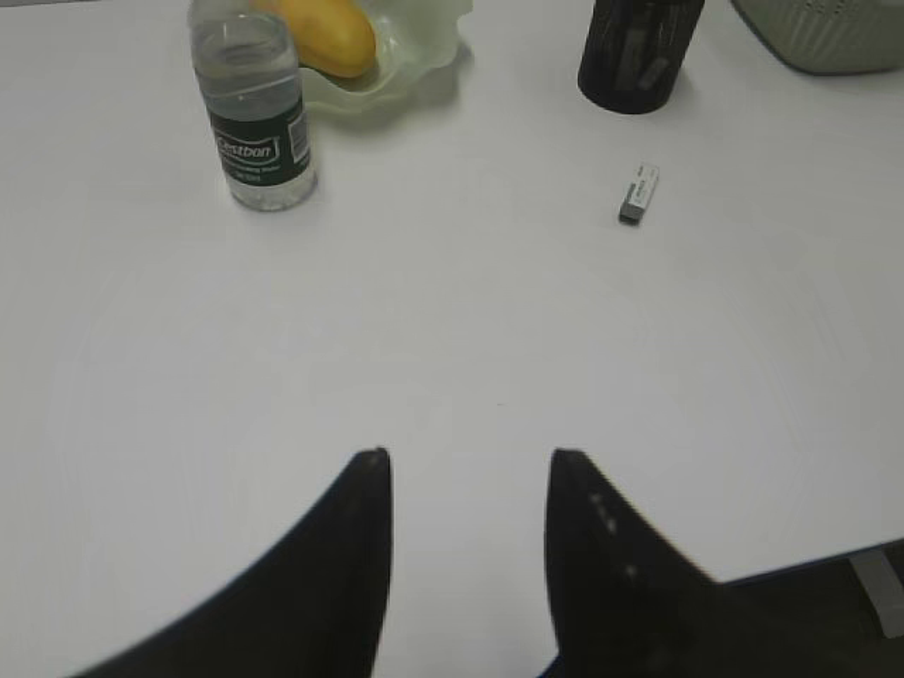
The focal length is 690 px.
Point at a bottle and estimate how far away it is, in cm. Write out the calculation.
Location: (243, 48)
Edges: (207, 109), (301, 95)
Size in the image = √((301 - 207)² + (109 - 95)²) = 95 px
True size ≈ 5.6 cm
Distance = focal length × true size / size in the image = 690 × 5.6 / 95 = 40.7 cm
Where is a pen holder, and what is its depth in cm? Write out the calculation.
Location: (639, 38)
Edges: (588, 38), (682, 61)
Size in the image = √((682 - 588)² + (61 - 38)²) = 97 px
True size ≈ 7.6 cm
Distance = focal length × true size / size in the image = 690 × 7.6 / 97 = 54.1 cm
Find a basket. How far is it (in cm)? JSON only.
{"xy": [821, 36], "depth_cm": 61.1}
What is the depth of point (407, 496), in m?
0.370
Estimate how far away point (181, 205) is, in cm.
48.2
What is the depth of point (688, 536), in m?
0.371
